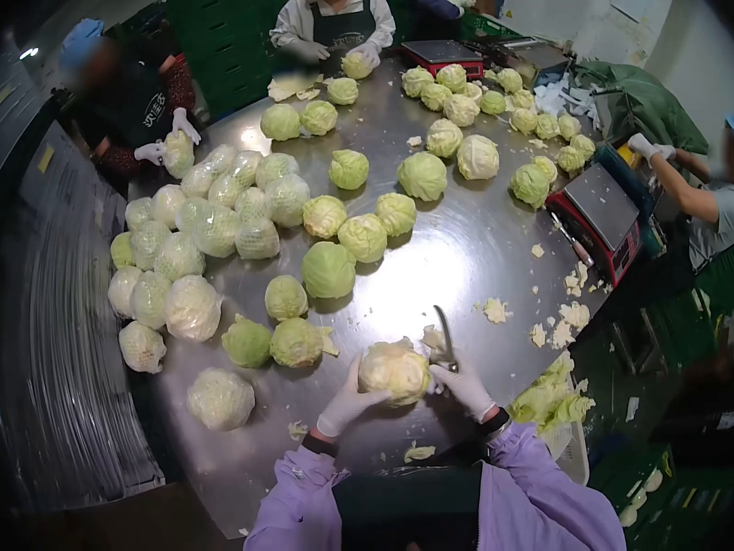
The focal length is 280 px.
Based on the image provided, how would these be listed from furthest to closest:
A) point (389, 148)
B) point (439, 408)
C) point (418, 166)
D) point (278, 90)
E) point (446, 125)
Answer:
point (278, 90)
point (389, 148)
point (446, 125)
point (418, 166)
point (439, 408)

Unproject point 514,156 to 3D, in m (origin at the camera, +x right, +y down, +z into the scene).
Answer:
(0.489, -0.392, 0.782)

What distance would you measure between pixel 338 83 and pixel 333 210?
21.29 inches

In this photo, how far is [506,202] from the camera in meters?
0.69

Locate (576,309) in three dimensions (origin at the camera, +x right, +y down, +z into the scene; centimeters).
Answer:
(52.3, 8.7, 56.1)

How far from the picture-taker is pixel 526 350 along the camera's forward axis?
547 mm

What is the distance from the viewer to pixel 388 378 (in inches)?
17.37

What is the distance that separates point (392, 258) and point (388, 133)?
1.419ft

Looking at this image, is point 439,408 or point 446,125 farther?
point 446,125

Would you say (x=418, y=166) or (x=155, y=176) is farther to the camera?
(x=155, y=176)

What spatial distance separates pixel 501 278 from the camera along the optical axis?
0.61m

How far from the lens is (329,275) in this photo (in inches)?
20.68

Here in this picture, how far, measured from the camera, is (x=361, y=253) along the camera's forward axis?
0.58 metres

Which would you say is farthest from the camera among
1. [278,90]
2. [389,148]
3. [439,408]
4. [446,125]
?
[278,90]

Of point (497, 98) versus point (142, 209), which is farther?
point (497, 98)

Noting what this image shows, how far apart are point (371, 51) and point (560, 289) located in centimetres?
104.4

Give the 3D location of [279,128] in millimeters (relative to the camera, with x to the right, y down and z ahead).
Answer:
(-262, -435, 731)

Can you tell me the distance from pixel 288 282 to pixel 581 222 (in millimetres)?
750

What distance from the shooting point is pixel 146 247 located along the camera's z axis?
22.16 inches

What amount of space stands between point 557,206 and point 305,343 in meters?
0.74

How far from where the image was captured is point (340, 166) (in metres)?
0.65

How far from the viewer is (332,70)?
93.0cm

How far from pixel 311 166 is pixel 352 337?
49.9 centimetres
